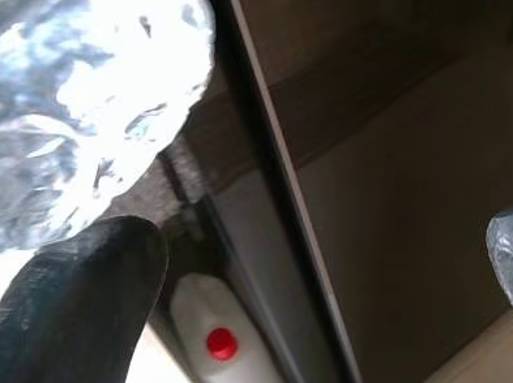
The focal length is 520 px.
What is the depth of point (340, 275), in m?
0.540
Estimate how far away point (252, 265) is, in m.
0.501
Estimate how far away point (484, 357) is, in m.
0.857
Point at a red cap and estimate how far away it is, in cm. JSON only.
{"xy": [221, 341], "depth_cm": 67.9}
